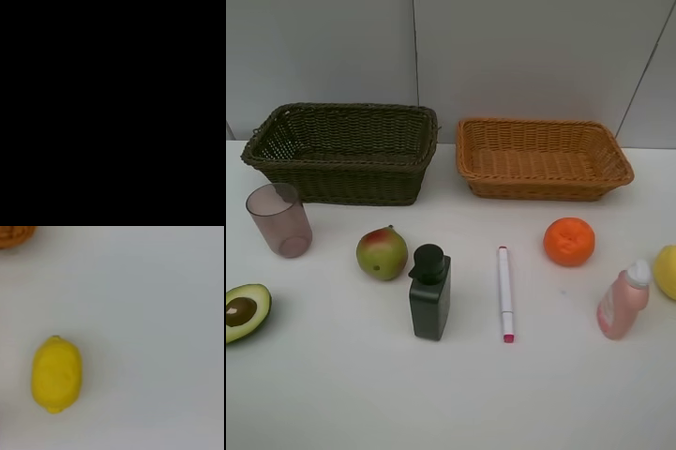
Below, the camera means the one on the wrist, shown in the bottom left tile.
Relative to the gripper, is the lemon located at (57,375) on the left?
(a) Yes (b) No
(a) Yes

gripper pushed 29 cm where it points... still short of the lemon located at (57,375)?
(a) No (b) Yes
(a) No

